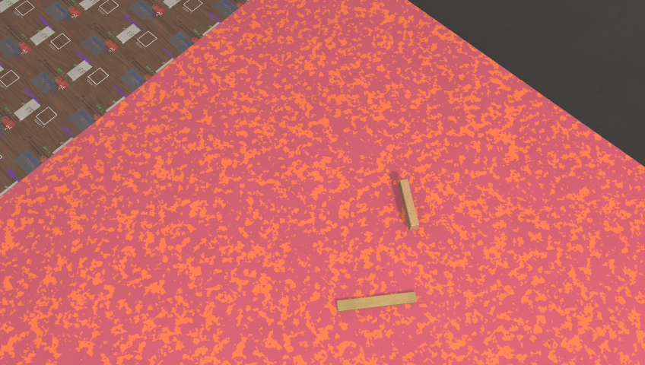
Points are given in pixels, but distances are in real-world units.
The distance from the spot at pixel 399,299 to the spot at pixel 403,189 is 13.3 centimeters.
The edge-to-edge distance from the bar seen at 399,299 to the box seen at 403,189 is 7.6 centimeters.
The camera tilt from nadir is 25°.
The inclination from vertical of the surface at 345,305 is 90°.
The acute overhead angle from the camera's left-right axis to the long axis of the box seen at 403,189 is 80°.
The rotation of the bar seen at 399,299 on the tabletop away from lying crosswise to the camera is 7°.
